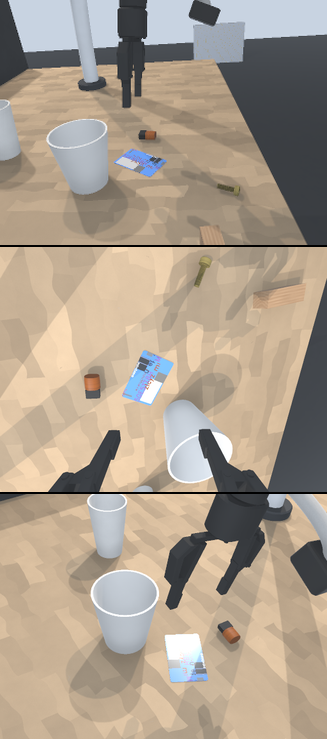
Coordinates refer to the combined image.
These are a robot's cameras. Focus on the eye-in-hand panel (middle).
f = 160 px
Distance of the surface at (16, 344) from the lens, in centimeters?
20.3 centimeters
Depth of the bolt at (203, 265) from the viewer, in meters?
0.204 meters
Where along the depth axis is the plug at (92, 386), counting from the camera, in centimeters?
22.6 centimeters
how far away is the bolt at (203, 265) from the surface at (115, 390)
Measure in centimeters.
21.7 centimeters
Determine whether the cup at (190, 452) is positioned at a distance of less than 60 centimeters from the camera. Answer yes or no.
Yes
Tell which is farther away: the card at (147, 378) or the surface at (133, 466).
The surface at (133, 466)
